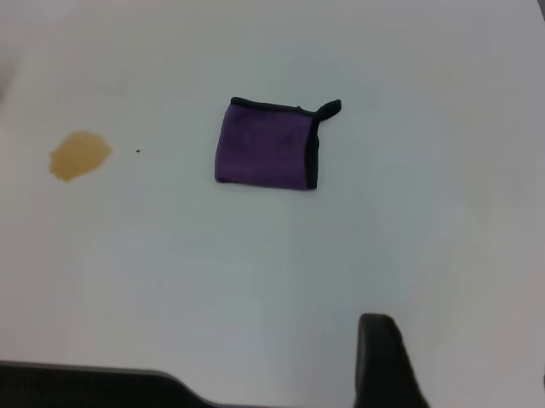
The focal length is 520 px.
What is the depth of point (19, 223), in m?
0.546
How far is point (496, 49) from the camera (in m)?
0.688
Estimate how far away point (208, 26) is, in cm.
71.0
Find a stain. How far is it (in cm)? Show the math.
Location: (79, 155)
Edges: (52, 174), (102, 137)
Span in the image = √((102 − 52)² + (174 − 137)²) = 62 px
Actual span ≈ 7.0 cm
Depth = focal length × actual span / span in the image = 520 × 7.0 / 62 = 58.7 cm
